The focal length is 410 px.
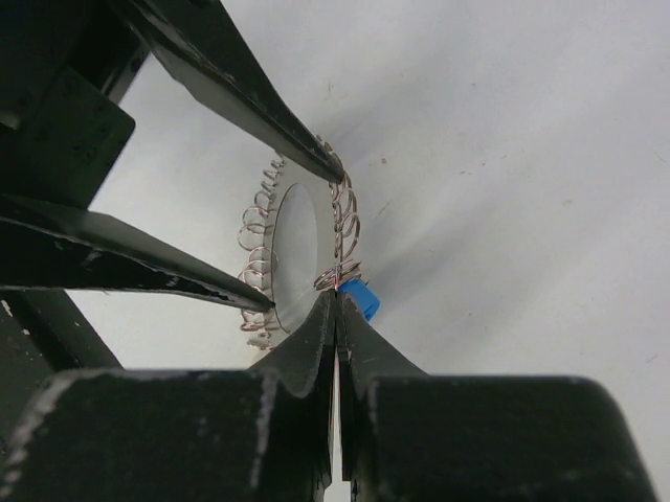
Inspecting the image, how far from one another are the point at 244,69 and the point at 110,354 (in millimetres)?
274

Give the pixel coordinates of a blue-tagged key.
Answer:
[358,296]

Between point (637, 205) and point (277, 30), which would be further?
point (277, 30)

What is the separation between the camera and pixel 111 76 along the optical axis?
0.471 feet

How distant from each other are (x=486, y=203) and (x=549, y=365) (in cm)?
12.1

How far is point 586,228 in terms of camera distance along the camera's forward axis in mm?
287

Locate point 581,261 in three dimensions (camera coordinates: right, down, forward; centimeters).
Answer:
(17.0, 0.6, 28.5)

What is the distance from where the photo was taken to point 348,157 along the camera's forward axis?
1.001ft

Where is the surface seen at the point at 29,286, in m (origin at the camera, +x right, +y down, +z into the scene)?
(-0.083, 0.009, 0.109)

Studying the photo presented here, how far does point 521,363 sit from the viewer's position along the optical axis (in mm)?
283

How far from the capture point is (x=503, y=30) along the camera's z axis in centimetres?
30.5

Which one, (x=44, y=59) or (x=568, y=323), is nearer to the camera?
(x=44, y=59)

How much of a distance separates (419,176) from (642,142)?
0.160 m

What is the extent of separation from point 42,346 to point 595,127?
44.6 cm

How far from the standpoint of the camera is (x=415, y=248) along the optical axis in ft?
0.970

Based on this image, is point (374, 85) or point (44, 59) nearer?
point (44, 59)

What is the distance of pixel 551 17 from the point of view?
11.91 inches

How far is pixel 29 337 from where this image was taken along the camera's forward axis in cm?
31.2
